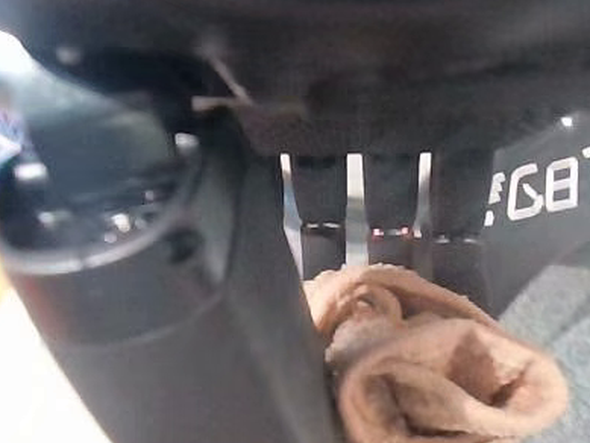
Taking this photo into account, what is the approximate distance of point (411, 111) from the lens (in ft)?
0.206

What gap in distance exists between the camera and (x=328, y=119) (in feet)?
0.217

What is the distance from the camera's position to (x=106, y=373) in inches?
2.42

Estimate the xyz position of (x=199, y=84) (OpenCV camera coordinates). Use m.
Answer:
(-0.011, -0.016, 0.060)

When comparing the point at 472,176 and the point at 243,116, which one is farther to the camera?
the point at 472,176

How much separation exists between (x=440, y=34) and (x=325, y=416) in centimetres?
6.4

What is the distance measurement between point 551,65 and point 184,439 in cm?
7.1

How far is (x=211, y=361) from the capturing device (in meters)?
0.063

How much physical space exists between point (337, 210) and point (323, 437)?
0.063m

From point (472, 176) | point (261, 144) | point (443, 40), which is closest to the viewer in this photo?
point (443, 40)

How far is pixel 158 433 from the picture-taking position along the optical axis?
67mm

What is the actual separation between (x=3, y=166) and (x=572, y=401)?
0.509 m

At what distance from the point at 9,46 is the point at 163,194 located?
0.022m

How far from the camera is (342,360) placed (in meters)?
0.085

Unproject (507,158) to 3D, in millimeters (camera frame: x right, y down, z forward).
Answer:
(76, -23, 159)

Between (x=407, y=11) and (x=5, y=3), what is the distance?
40 mm

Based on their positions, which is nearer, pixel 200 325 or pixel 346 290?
pixel 200 325

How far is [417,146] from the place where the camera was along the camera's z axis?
7.4cm

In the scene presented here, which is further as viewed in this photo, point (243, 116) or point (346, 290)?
point (346, 290)

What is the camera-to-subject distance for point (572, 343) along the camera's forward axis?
442 millimetres

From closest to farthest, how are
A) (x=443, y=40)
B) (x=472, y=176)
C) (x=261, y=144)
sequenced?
(x=443, y=40)
(x=261, y=144)
(x=472, y=176)

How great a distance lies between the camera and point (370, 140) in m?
0.072

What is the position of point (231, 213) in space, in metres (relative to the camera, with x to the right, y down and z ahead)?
(-0.008, -0.001, 0.063)
